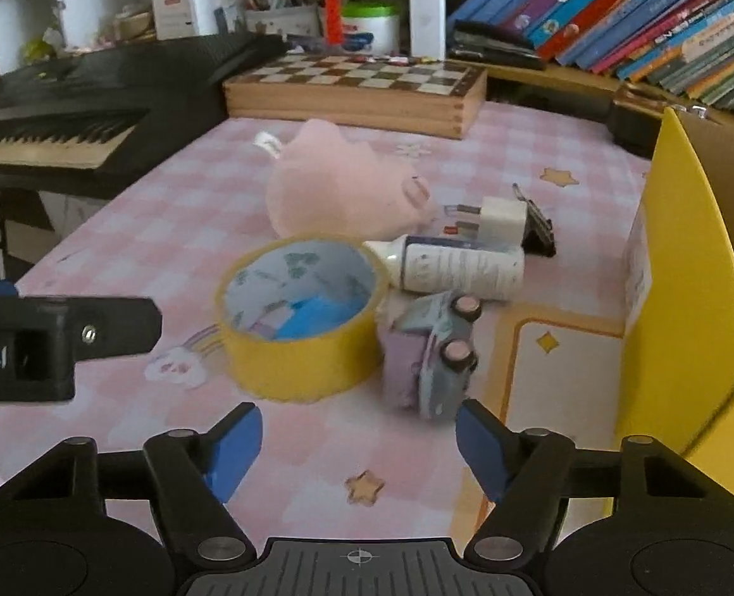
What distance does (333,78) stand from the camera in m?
0.480

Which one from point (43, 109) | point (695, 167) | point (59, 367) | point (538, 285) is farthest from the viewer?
point (43, 109)

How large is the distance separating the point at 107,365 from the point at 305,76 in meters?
0.391

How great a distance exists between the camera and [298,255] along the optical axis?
0.863 feet

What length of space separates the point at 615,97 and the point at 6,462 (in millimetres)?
605

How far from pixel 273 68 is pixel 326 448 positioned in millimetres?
491

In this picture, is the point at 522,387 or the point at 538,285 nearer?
the point at 522,387

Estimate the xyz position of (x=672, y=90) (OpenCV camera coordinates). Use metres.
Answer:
(0.424, -0.287, 0.508)

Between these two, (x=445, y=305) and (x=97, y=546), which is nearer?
(x=97, y=546)

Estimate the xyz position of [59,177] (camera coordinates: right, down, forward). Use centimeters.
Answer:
(-37.3, -14.7, 47.4)

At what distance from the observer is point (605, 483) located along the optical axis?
0.076 meters

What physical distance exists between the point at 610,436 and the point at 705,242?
108 millimetres

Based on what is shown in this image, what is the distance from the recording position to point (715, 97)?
47.8 centimetres

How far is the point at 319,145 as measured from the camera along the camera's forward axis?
0.281 metres

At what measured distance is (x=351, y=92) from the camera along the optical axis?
0.459 meters

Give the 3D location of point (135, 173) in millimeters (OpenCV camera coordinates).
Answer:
(-240, -129, 436)

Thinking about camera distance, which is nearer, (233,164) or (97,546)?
(97,546)

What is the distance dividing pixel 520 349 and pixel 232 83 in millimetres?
450

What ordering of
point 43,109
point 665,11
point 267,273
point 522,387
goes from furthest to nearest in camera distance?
point 43,109, point 665,11, point 267,273, point 522,387

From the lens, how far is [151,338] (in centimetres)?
14.6

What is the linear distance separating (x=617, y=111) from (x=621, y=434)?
1.248 feet

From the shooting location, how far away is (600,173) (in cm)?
40.3

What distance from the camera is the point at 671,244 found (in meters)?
0.188
